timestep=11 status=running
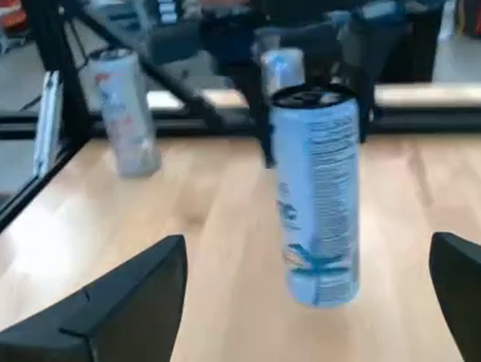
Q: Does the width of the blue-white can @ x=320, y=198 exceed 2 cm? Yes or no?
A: yes
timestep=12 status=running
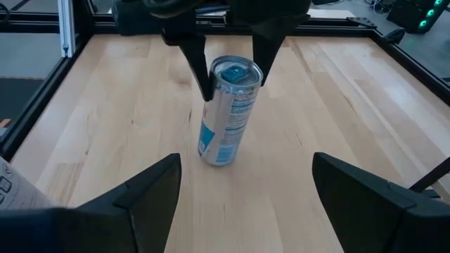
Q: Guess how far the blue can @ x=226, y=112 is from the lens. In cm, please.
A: 23.5
